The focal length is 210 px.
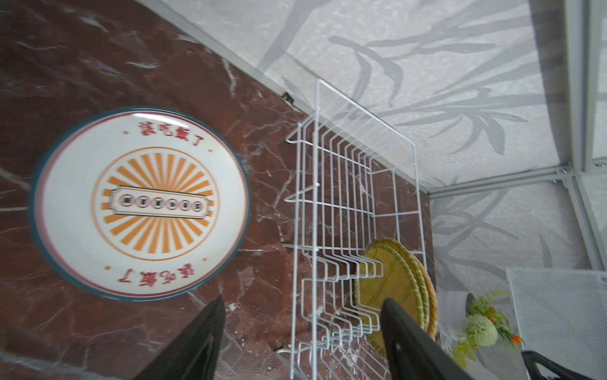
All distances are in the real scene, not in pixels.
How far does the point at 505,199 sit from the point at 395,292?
2.134 feet

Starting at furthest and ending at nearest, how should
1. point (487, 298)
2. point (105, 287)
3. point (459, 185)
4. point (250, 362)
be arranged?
point (459, 185), point (487, 298), point (250, 362), point (105, 287)

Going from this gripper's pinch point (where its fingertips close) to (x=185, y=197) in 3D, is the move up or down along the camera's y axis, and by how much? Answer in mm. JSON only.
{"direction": "up", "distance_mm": 41}

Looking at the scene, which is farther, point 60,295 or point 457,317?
point 457,317

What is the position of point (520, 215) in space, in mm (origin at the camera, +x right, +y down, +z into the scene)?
(708, 80, 690)

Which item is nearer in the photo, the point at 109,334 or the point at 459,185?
the point at 109,334

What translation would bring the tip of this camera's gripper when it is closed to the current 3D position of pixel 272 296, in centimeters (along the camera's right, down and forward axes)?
(-4.9, 11.2, 24.9)

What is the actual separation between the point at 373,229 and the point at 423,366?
1.709 feet

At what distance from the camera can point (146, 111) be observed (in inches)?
9.55

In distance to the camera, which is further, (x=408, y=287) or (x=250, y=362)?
(x=408, y=287)

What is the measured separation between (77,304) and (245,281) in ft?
0.585

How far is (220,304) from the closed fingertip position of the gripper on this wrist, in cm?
3.7

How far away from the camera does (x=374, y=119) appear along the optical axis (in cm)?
53.2

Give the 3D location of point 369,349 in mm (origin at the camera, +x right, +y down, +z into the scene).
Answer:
(148, 332, 473)

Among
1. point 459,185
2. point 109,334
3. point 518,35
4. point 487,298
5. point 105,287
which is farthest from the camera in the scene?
point 459,185

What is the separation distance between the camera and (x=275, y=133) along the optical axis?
0.406 meters

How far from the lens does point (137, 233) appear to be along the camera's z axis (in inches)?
9.12

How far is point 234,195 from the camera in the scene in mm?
299

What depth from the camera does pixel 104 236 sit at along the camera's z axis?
21.4cm

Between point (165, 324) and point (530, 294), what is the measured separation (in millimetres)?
925

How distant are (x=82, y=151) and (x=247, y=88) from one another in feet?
0.827

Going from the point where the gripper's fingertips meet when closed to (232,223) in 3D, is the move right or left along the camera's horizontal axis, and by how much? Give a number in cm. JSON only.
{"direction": "left", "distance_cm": 9.5}

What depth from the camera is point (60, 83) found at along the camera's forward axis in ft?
0.757

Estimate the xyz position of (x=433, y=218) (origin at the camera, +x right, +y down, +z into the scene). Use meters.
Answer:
(0.546, 0.114, 0.886)

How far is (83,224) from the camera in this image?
0.204 meters

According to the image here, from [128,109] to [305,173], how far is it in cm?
29.0

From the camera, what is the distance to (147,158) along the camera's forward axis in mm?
248
